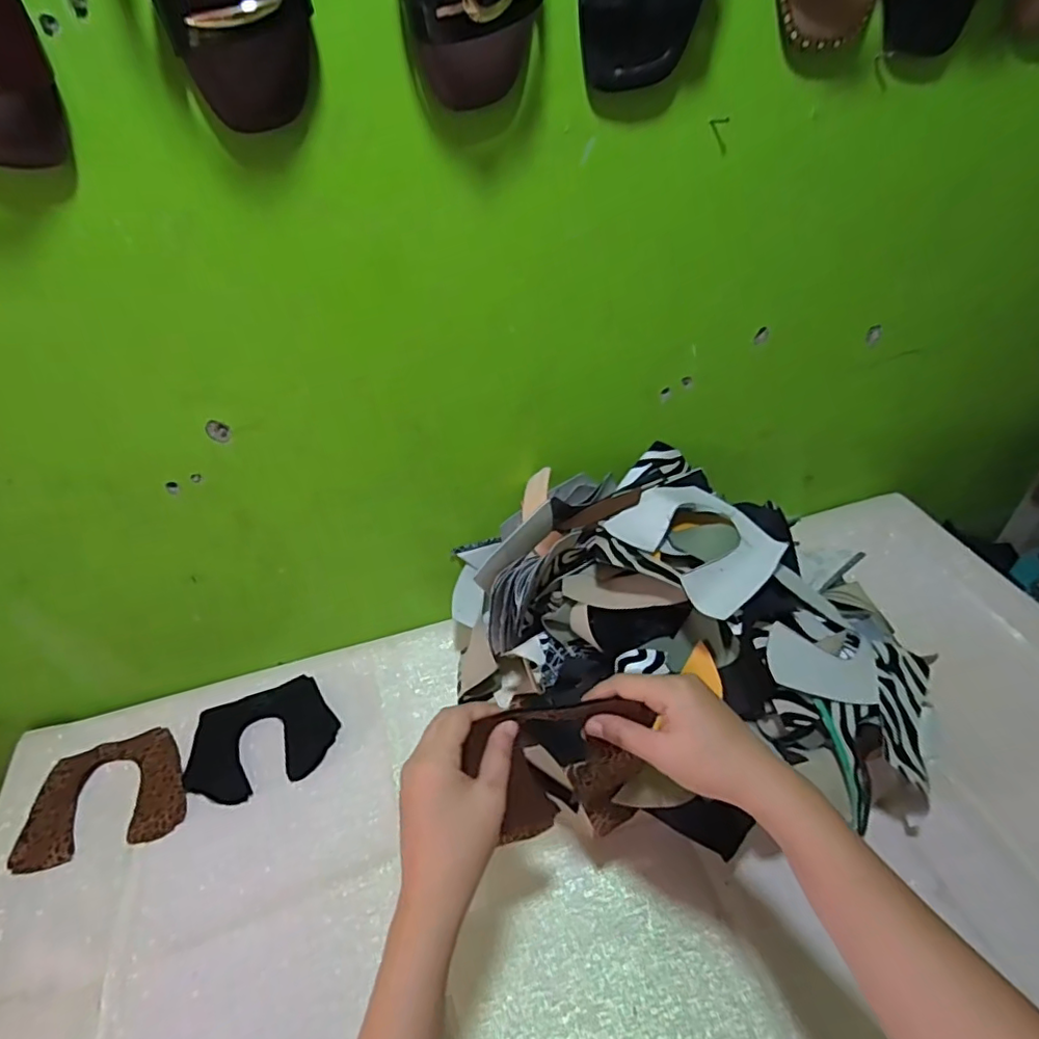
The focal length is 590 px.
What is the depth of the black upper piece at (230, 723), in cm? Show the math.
Endpoints: (182, 778), (340, 722)
True size ~ 19.2 cm
Size in the image = sqrt((340 - 182)**2 + (778 - 722)**2) = 168 px
Depth = focal length * true size / size in the image = 590 * 19.2 / 168 = 67.4 cm
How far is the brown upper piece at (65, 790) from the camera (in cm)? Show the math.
Endpoints: (9, 854), (186, 807)
True size ~ 20.0 cm
Size in the image = sqrt((186 - 9)**2 + (854 - 807)**2) = 183 px
Depth = focal length * true size / size in the image = 590 * 20.0 / 183 = 64.5 cm
